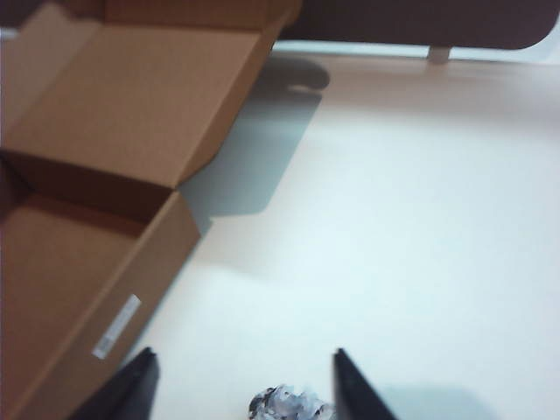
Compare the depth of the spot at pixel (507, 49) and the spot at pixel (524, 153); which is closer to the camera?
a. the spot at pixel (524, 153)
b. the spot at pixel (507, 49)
a. the spot at pixel (524, 153)
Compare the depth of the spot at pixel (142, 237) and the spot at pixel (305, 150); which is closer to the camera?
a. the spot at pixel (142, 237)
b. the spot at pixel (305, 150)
a. the spot at pixel (142, 237)
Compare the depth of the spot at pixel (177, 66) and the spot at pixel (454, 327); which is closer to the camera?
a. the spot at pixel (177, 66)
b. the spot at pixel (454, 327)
b. the spot at pixel (454, 327)
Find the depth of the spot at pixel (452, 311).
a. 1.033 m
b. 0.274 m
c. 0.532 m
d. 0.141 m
b. 0.274 m
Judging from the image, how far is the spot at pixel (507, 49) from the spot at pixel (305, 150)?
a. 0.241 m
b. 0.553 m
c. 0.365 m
a. 0.241 m
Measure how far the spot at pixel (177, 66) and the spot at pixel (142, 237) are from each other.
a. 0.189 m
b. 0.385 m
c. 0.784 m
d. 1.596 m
a. 0.189 m
